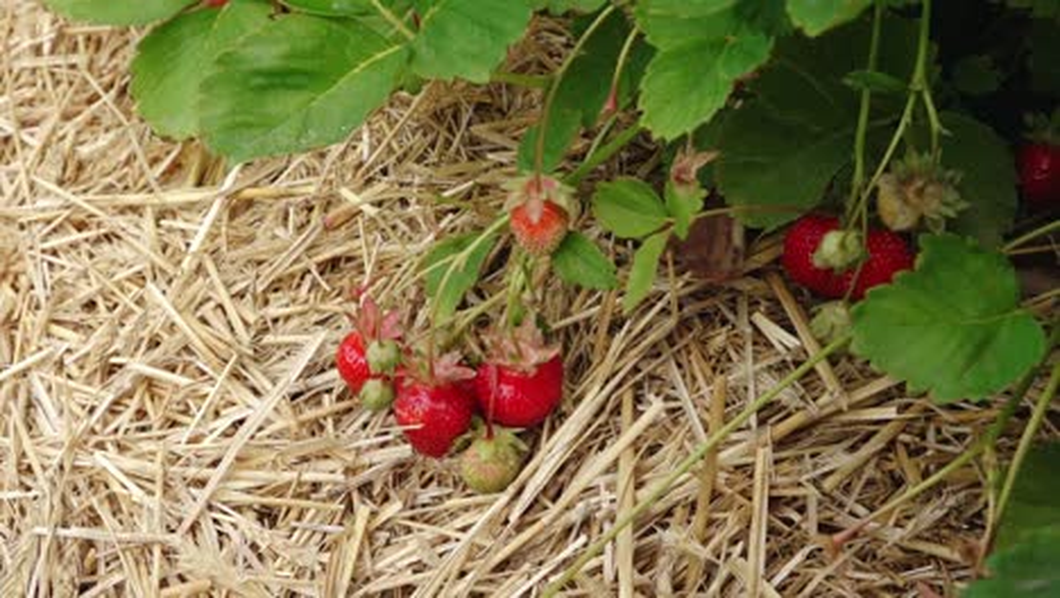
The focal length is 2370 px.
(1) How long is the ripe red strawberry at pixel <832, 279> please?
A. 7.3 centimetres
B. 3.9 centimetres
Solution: B.
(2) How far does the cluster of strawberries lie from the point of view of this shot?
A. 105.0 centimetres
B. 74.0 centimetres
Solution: B.
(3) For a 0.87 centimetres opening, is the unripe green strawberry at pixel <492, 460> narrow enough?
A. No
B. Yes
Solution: A.
